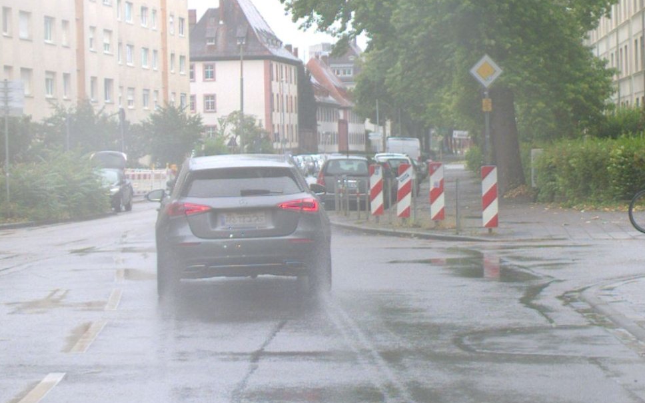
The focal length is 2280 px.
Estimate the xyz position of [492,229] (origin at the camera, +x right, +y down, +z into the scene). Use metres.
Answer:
(2.77, 0.45, 37.40)

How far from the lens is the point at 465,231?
40.2 m

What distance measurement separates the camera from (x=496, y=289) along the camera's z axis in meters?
37.3

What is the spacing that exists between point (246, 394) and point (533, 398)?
15.6m

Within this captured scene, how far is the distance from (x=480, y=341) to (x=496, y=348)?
9.30 feet

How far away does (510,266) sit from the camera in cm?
3749

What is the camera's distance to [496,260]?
37377 mm

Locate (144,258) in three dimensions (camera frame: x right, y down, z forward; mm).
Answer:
(-1729, 551, 22173)

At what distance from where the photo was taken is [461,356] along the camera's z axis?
4623 cm

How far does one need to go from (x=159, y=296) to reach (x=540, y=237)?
1524 centimetres

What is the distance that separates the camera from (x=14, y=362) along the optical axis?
56.1 ft

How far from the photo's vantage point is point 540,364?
37205 millimetres

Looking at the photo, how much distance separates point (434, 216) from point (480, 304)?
580 cm

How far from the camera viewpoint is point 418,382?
3739 centimetres

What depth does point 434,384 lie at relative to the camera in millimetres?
43221

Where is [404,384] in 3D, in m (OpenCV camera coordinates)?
(1.65, 3.67, 46.16)
